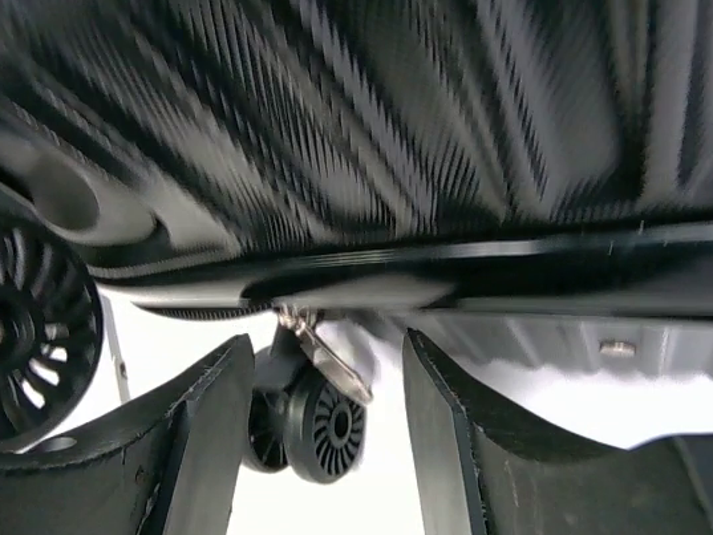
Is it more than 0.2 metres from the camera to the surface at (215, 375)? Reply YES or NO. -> NO.
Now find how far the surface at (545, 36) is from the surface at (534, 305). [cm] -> Around 5.4 centimetres.
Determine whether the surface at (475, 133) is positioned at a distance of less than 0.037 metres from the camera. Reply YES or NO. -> NO.
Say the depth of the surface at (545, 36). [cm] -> Around 6.1 centimetres.
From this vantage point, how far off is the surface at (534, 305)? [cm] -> Around 10.1 centimetres.
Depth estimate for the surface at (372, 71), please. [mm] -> Around 68 millimetres.
